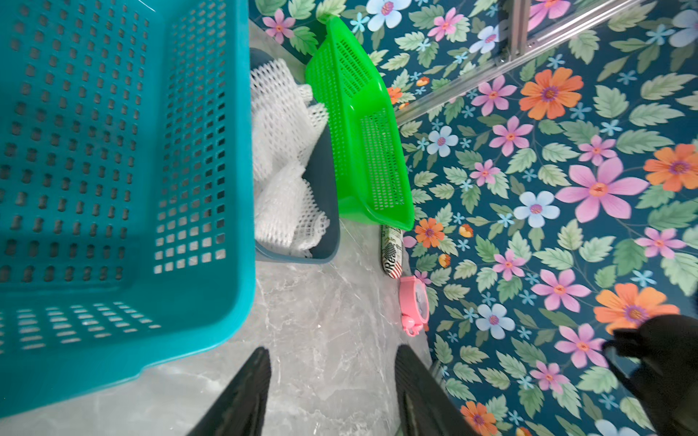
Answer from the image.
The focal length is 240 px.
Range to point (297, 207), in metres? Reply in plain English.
Looks like 0.308 metres.
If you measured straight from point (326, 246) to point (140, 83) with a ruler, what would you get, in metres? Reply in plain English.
0.258 metres
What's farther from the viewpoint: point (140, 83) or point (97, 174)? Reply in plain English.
My answer is point (140, 83).
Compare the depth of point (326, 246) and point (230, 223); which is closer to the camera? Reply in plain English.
It's point (230, 223).
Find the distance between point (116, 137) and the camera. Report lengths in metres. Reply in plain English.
0.211 metres from the camera.
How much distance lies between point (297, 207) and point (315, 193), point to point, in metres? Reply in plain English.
Best guess: 0.073 metres.
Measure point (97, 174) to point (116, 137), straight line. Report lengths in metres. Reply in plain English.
I get 0.037 metres.
